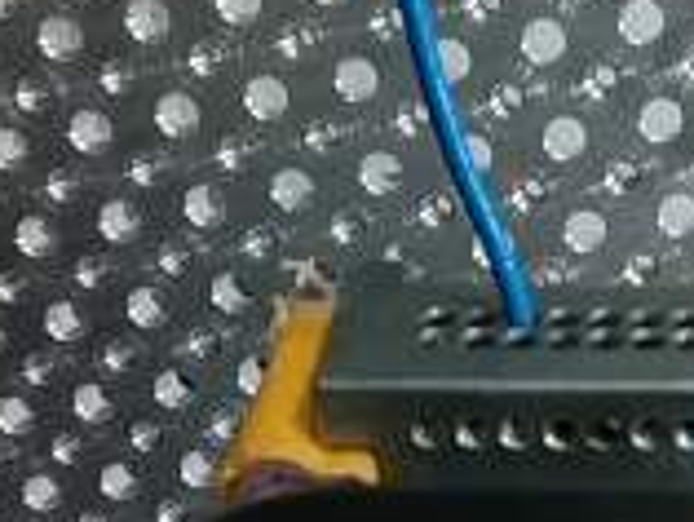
What's the spatial distance between the point at column 307, row 210 and the point at column 267, row 258? Report lengths in cm.

1.5 centimeters

Depth to the point at column 307, row 19, please.
[A] 15.4 centimeters
[B] 27.8 centimeters

B

How far does the point at column 307, row 210 lie from the point of view of this shot?
[A] 60.3 centimeters
[B] 29.0 centimeters

B

Which has the larger distance to the camera, the point at column 554, row 90 or the point at column 41, row 236?
[A] the point at column 41, row 236
[B] the point at column 554, row 90

A

